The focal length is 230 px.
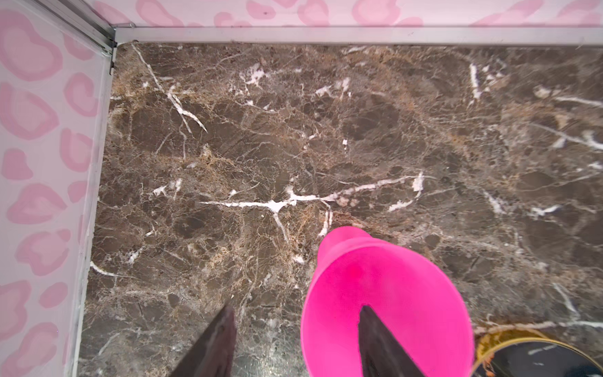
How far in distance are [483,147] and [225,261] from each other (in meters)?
0.335

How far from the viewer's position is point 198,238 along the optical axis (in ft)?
0.981

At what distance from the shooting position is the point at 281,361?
0.281m

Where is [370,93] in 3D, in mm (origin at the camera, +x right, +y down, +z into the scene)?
(85, -111, 286)

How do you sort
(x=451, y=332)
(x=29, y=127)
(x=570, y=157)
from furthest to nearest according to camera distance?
(x=29, y=127) > (x=570, y=157) > (x=451, y=332)

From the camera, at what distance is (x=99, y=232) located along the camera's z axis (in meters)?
0.314

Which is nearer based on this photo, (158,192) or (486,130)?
(486,130)

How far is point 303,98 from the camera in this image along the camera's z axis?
294mm

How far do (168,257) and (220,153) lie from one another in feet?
0.478

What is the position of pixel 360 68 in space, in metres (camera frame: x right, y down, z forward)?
(0.073, -0.141, 0.289)

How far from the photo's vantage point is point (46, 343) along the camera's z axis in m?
0.332

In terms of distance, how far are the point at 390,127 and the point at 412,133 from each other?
0.026 m

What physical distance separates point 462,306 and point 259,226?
22.2cm

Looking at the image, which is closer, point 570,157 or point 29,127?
point 570,157

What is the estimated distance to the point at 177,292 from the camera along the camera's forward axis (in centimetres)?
29.8

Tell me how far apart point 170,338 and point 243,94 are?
0.313 meters

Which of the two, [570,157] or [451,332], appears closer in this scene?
[451,332]

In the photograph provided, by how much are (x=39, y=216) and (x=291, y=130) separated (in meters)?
0.364

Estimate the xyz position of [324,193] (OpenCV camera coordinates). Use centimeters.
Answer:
(2.7, 0.6, 28.6)

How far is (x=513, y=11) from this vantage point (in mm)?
270

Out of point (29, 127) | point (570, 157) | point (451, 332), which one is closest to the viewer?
point (451, 332)

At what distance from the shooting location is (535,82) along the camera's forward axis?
26.8 centimetres

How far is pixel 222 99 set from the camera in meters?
0.306
